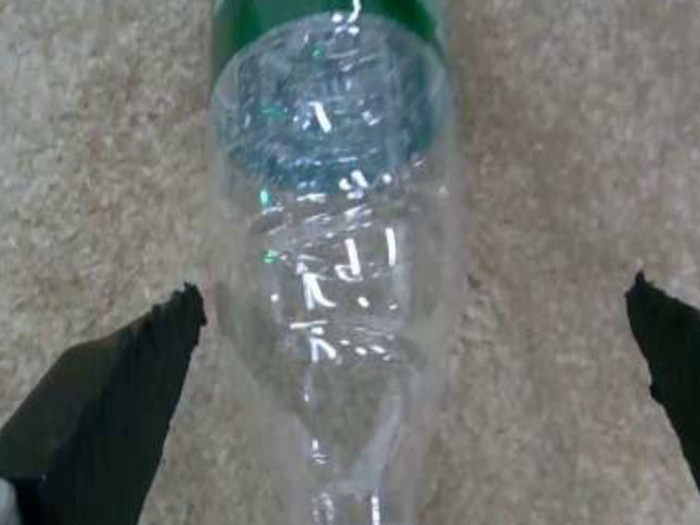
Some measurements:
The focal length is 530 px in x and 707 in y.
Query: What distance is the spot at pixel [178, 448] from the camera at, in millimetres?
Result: about 140 mm
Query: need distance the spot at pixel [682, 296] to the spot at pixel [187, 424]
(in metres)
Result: about 0.155 m
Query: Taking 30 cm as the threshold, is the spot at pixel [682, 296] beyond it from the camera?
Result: no
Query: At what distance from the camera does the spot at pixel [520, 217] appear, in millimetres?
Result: about 169 mm
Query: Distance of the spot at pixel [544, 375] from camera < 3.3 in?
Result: no
